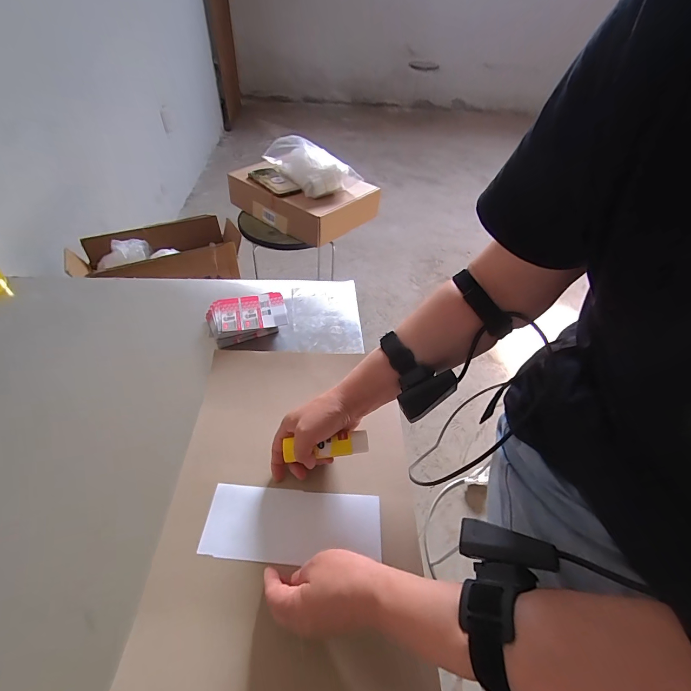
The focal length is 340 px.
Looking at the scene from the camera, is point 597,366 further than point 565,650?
Yes

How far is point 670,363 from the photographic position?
0.29 metres

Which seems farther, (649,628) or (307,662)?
(307,662)

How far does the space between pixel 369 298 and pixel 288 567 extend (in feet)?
3.74

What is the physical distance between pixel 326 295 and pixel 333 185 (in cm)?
35.8

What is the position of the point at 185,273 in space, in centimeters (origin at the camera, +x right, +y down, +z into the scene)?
(-44.2, -19.9, 93.7)

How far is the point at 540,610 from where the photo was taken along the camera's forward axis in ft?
0.73

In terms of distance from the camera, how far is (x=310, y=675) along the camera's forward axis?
344mm

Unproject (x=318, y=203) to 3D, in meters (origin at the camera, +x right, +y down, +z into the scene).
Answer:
(-0.069, -0.362, 0.865)

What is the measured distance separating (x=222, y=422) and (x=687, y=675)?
0.49 m

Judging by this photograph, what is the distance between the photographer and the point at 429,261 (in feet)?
5.55

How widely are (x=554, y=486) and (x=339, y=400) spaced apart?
23.2 centimetres

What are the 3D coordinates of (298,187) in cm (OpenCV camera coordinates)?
(-12.3, -41.6, 89.8)

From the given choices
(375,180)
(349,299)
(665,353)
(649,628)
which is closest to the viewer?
(649,628)

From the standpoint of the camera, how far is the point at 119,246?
36.32 inches

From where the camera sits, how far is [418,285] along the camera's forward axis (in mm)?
1509

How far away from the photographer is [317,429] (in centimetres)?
38.7

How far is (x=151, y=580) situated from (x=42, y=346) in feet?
1.46

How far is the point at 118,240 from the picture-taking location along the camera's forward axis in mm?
930

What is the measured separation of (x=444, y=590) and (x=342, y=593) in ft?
0.27

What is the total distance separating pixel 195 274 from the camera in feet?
3.14

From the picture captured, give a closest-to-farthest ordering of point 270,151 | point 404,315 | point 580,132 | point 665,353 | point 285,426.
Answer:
point 580,132 → point 665,353 → point 285,426 → point 270,151 → point 404,315

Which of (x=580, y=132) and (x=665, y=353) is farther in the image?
(x=665, y=353)
